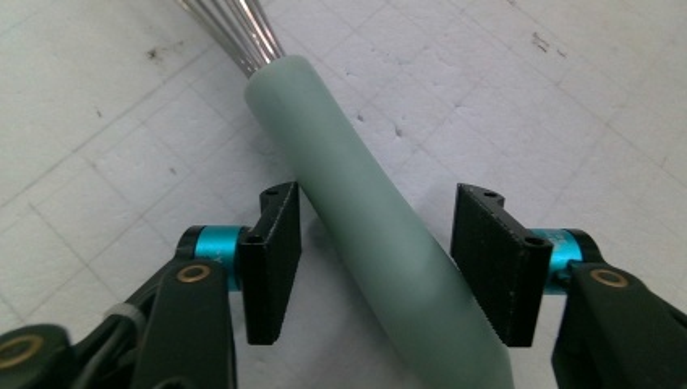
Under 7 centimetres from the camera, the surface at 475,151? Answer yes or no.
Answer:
no
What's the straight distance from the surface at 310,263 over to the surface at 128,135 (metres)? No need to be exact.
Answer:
0.07 metres
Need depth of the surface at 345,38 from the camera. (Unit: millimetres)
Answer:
131 millimetres
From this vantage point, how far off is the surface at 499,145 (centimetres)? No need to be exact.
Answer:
13 centimetres
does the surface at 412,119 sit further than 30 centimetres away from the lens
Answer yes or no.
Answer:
no
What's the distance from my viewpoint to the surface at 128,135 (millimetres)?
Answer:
113 millimetres
